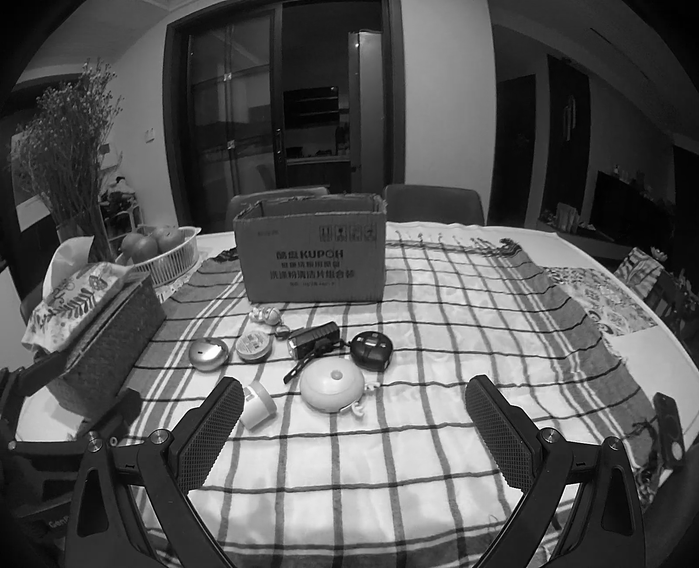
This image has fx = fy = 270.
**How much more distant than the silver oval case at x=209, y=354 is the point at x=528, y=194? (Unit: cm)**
Around 213.2 cm.

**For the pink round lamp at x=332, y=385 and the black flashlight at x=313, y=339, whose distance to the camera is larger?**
The black flashlight.

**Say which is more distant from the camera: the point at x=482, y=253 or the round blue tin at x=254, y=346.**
The point at x=482, y=253.

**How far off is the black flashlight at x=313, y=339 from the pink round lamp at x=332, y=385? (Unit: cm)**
Around 8.4 cm.

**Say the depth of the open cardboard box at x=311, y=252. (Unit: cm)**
Around 39.3 cm.

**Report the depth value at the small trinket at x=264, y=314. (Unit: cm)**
Around 39.2 cm.

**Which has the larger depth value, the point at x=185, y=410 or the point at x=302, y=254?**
The point at x=302, y=254.

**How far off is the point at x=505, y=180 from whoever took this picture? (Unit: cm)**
Around 281.2 cm.

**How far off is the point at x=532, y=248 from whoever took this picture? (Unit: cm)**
Around 67.0 cm.

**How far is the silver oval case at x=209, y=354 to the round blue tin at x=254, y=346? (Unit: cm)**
Around 6.3 cm.

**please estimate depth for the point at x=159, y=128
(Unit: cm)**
Around 117.6 cm.

